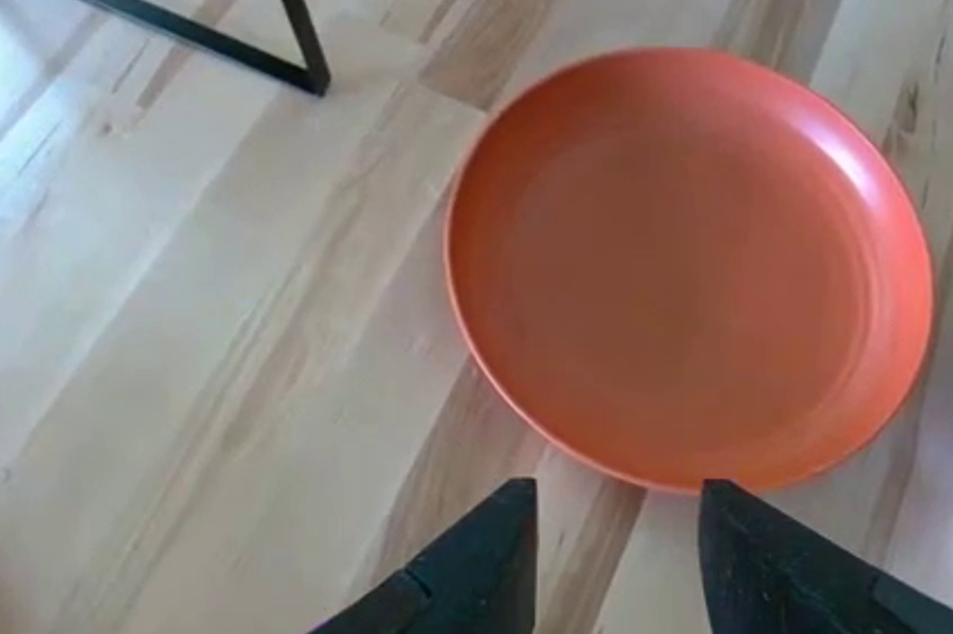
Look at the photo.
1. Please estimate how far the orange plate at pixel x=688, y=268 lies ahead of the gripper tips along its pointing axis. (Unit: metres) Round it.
0.22 m
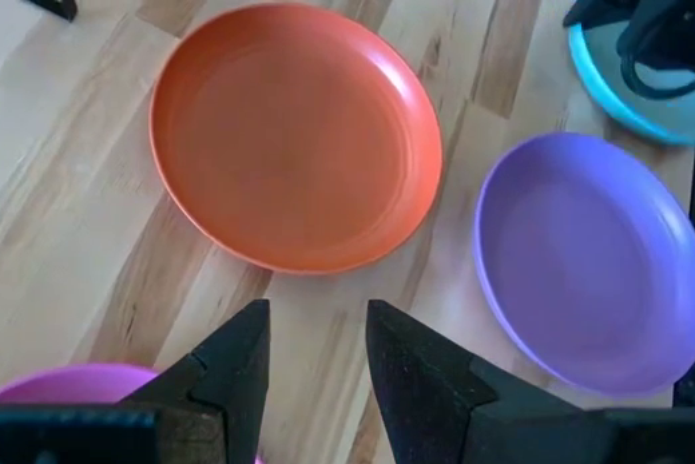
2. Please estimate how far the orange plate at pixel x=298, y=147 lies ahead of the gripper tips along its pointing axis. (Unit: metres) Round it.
0.22 m
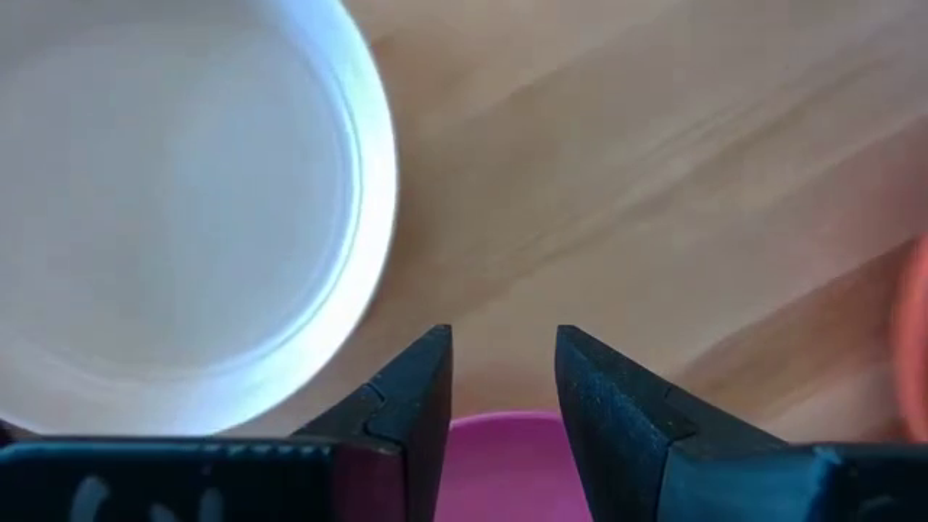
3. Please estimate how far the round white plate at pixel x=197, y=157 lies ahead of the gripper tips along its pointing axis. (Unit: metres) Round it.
0.10 m
